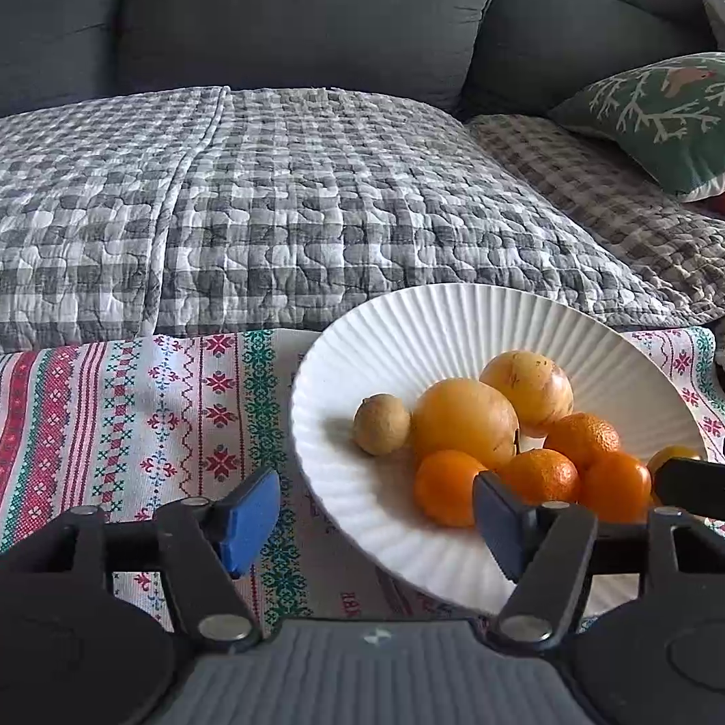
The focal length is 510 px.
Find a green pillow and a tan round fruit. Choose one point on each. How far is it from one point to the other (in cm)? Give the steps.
Green pillow: pixel (707, 121), depth ~ 38.6 cm
Tan round fruit: pixel (536, 386), depth ~ 23.4 cm
Offset across the image ~ 35.8 cm
Depth offset = 38.6 - 23.4 = 15.2 cm
Straight-line distance = sqrt(offset across the image**2 + depth offset**2) = sqrt(35.8**2 + 15.2**2) = 38.9 cm
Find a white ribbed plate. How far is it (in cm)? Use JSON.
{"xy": [404, 340], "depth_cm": 28.0}
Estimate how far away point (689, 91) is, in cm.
41.1
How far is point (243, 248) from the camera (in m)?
0.307
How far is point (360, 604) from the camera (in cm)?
19.0
